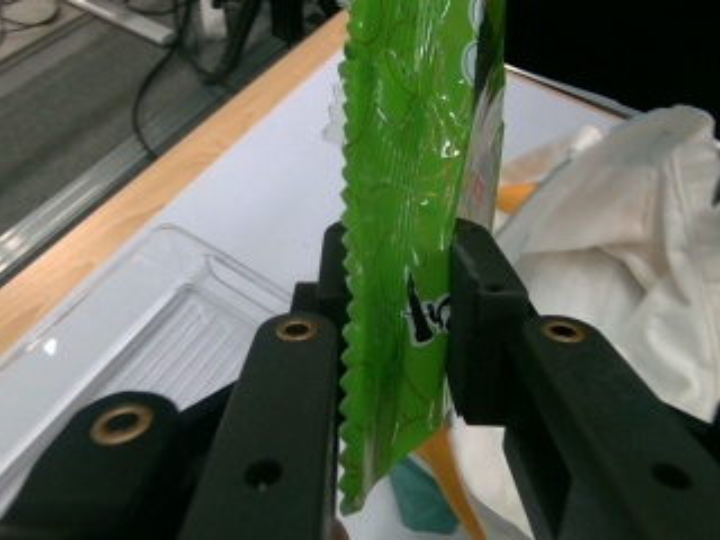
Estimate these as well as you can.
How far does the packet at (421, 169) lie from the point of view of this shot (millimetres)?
97 millimetres

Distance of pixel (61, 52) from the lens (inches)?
61.9 inches

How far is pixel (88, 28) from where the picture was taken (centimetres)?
165.5 centimetres

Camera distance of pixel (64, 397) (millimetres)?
347 millimetres

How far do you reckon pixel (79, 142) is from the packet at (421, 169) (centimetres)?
152.2 centimetres

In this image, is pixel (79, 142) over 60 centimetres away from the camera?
yes

